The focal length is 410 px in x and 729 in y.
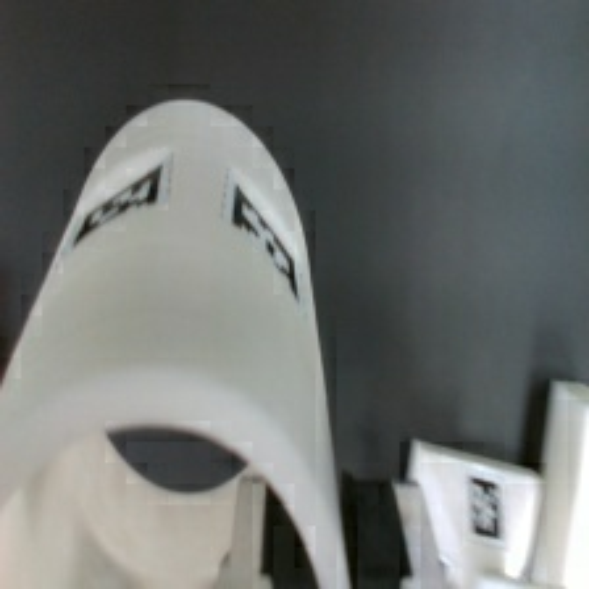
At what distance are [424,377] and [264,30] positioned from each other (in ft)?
0.51

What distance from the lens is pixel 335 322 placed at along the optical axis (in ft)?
0.84

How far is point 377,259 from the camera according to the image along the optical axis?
0.836 ft

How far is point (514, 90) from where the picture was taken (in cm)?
25.4

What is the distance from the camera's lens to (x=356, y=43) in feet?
0.79

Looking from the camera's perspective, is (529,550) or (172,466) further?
(529,550)

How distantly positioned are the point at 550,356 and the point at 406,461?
0.10 metres

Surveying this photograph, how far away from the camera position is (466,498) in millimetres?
262

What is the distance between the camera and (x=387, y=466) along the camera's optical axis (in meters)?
0.27

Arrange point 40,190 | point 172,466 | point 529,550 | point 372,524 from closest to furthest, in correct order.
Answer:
point 372,524, point 40,190, point 172,466, point 529,550

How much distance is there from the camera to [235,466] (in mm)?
256

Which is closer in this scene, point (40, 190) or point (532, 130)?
point (40, 190)

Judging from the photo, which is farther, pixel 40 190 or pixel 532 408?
pixel 532 408

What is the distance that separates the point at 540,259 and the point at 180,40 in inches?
9.17

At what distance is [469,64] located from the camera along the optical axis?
0.817 ft

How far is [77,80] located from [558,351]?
308mm

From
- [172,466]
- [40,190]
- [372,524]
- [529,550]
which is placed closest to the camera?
[372,524]

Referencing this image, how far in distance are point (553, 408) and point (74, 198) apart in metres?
0.30

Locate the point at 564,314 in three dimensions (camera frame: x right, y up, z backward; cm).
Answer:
(17.4, -0.9, -27.4)

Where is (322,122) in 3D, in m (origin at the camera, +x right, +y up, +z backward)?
(0.014, 0.055, -0.242)

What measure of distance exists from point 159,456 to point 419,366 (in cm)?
16.4

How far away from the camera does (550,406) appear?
0.28 m

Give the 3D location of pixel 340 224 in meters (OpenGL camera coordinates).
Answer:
(0.025, 0.022, -0.250)
